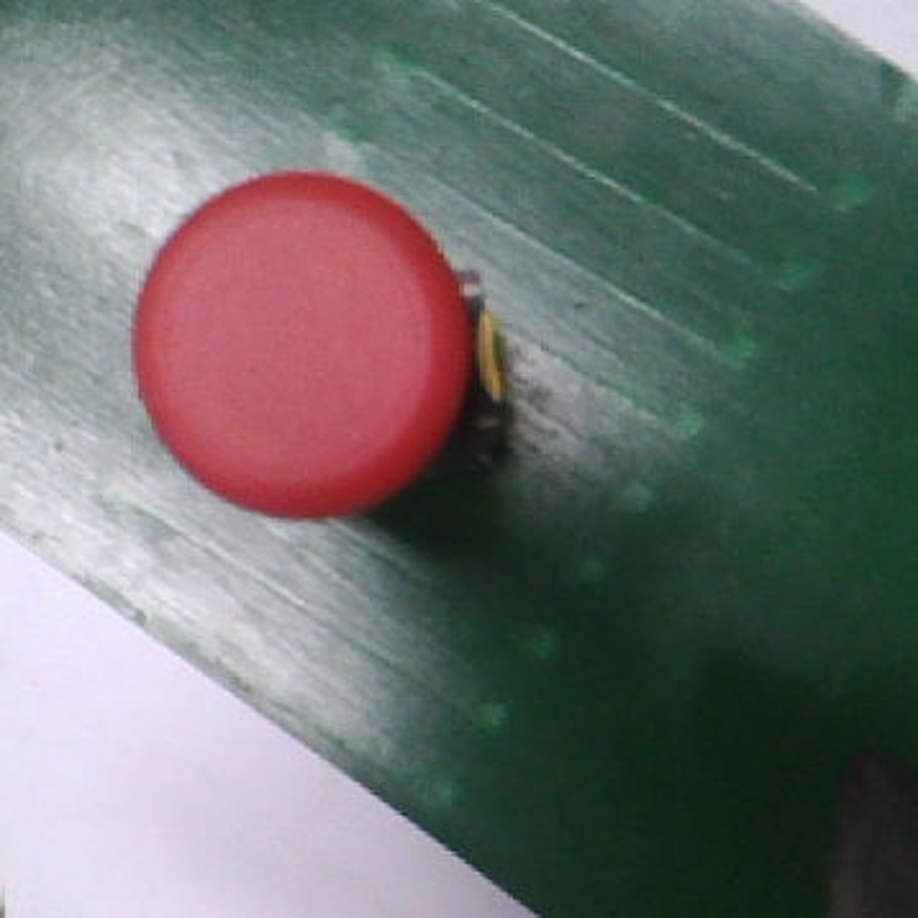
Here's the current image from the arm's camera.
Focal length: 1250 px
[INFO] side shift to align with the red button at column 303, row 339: Left: 1.1 cm.
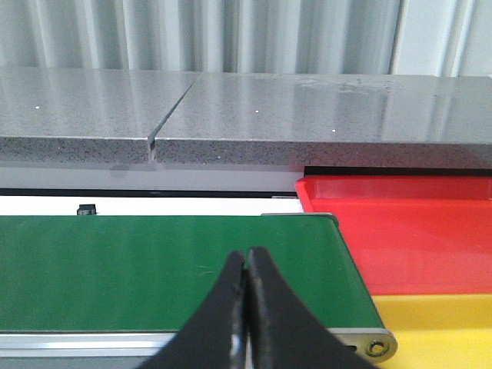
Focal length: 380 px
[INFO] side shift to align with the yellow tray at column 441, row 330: Right: 16.6 cm.
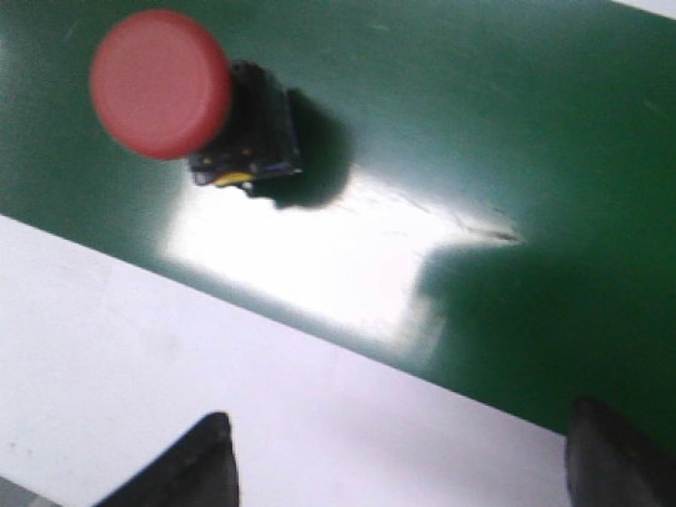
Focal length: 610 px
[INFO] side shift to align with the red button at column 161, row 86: Left: 6.2 cm.
